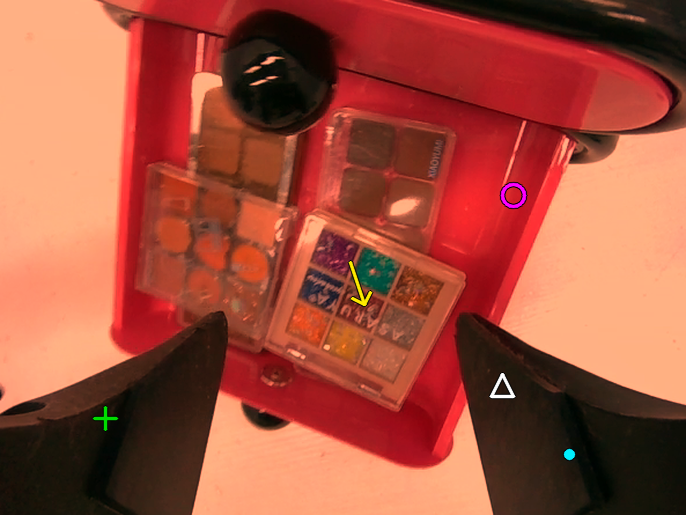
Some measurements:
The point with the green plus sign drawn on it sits seven centimetres from the camera.
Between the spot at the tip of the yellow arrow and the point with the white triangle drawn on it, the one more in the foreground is the point with the white triangle drawn on it.
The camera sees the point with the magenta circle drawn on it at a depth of eighteen centimetres.
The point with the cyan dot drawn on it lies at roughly seven centimetres from the camera.
